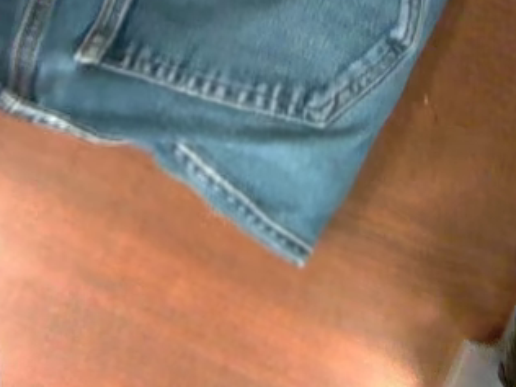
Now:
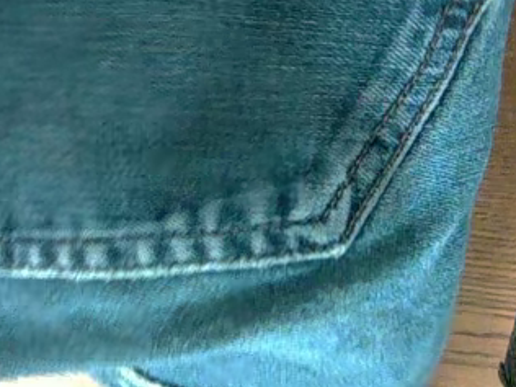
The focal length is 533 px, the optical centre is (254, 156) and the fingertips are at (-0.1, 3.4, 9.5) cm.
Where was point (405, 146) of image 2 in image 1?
[360, 93]
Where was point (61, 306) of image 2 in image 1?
[191, 109]
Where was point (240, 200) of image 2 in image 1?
[290, 88]
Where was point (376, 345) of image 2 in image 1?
[323, 170]
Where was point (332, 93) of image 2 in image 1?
[340, 60]
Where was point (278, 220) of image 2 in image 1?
[302, 103]
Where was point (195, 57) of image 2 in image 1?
[295, 25]
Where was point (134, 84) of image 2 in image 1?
[267, 25]
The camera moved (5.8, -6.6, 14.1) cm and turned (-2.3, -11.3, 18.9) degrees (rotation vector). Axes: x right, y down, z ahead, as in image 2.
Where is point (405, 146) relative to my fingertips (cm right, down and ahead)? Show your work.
Match in image 1: (360, 93)
Lens distortion: small
Without the rotation = (360, 93) rotated by (2.3, 11.3, -18.9) degrees = (442, 16)
Disparity in y = 16 - 146 = -130 px
Pixels from centre = 16 - 156 = -140 px
Depth = (focal length · move down - pixels from centre · move ahead) / disparity = (533 · (-6.6) - (-140) · 14.1) / (-130) = (-3517.8 - (-1974)) / (-130) = -1543.8 / (-130) = 11.9 cm
Right of the camera = (x - centre x) · depth / focal length = (405 - 254) · 11.9 / 533 = 3.4 cm
Down from the camera = (y - centre y) · depth / focal length = (146 - 156) · 11.9 / 533 = -0.2 cm
From the fingertips = (right, down, depth) - fingertips = (3.4, -0.2, 11.9) - (-0.1, 3.4, 9.5) = (3.5, -3.6, 2.4) cm
Between the fingers? no
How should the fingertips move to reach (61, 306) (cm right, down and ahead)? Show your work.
Match in image 1: (191, 109)
Lens distortion: small
Without the rotation = (191, 109) rotated by (2.3, 11.3, -18.9) degrees = (279, 94)
Disparity in x = 279 - 61 = 218 px
Pixels from centre = 279 - 254 = 25 px
Depth = (focal length · move right - pixels from centre · move ahead) / disparity = (533 · 5.8 - 25 · 14.1) / 218 = (3091.4 - 352.5) / 218 = 2738.9 / 218 = 12.6 cm
Right of the camera = (x - centre x) · depth / focal length = (61 - 254) · 12.6 / 533 = -4.6 cm
Down from the camera = (y - centre y) · depth / focal length = (306 - 156) · 12.6 / 533 = 3.5 cm
From the fingertips = (right, down, depth) - fingertips = (-4.6, 3.5, 12.6) - (-0.1, 3.4, 9.5) = (-4.5, 0.1, 3.1) cm
Between the fingers? no
